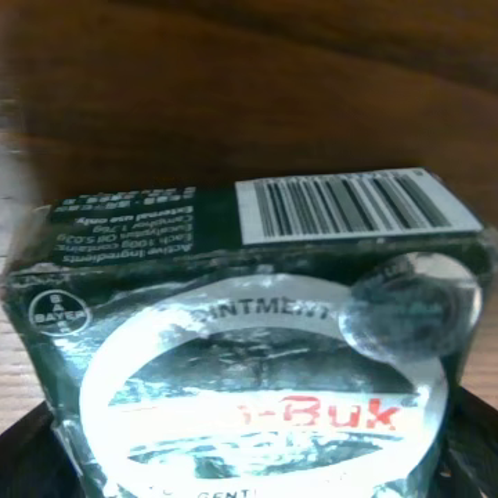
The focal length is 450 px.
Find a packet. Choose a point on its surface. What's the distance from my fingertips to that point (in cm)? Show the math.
Where the fingertips would meet: at (235, 411), depth ≈ 9.5 cm
Packet: at (245, 317), depth ≈ 5.9 cm
Ahead = object depth − fingertip depth = 5.9 − 9.5 = -3.6 cm
Right of the fingertips ≈ 0.1 cm
Down from the fingertips ≈ -2.6 cm
Distance = √(ahead² + right² + down²) = √((-3.6)² + 0.1² + (-2.6)²) = 4.4 cm
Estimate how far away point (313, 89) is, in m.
0.067
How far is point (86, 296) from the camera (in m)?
0.057
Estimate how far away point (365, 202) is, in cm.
6.4
